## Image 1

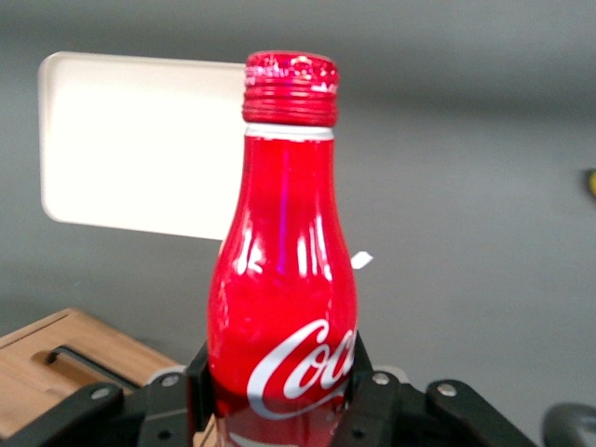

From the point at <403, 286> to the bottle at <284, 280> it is 49.3 cm.
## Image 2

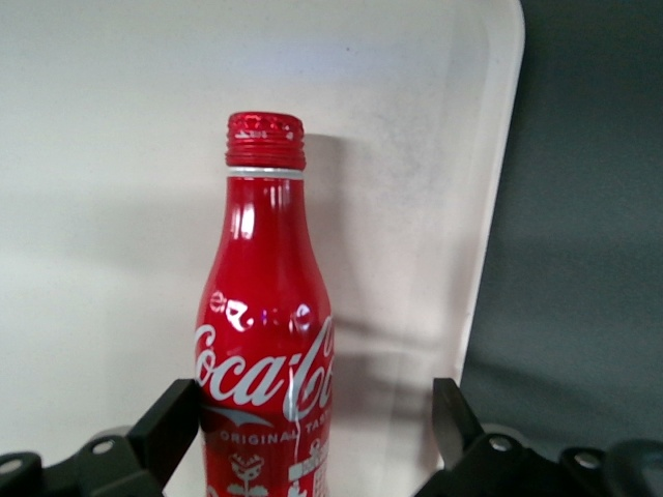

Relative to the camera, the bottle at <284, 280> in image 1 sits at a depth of 10.3 cm.
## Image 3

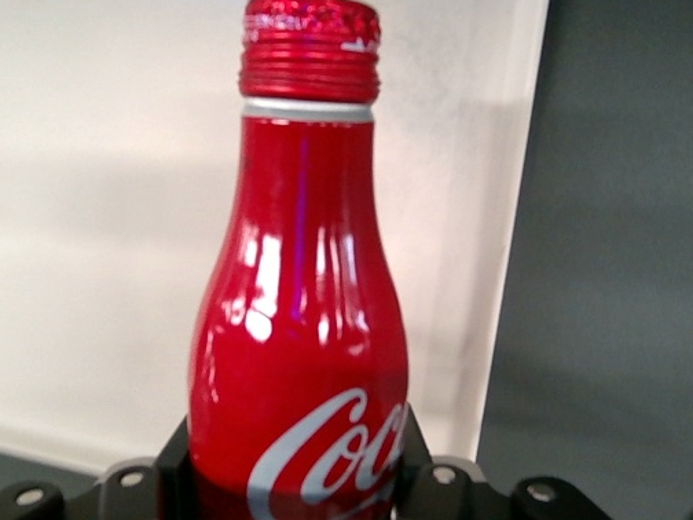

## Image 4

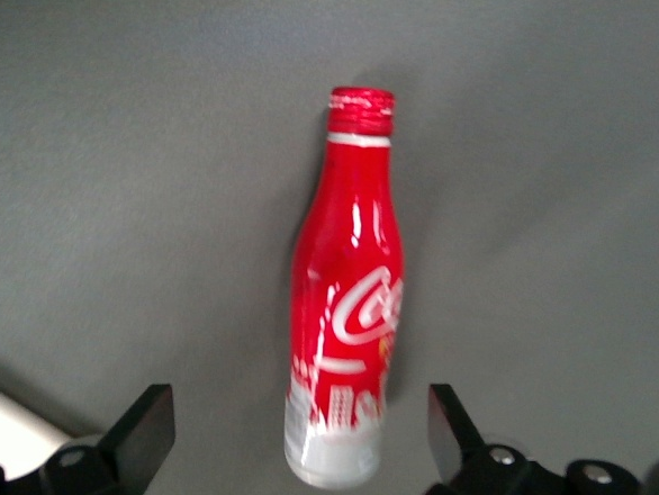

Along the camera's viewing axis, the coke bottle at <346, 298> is 17.9 cm out.
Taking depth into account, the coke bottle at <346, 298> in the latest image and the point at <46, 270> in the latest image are 15.0 cm apart.
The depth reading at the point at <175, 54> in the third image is 21.7 cm.
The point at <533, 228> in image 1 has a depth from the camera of 53.0 cm.
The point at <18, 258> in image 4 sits 20.7 cm from the camera.
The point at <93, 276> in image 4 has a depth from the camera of 21.4 cm.
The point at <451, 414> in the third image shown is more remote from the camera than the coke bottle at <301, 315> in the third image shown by 12.5 cm.
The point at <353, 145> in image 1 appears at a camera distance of 54.1 cm.
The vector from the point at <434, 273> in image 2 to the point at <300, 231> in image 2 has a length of 6.6 cm.
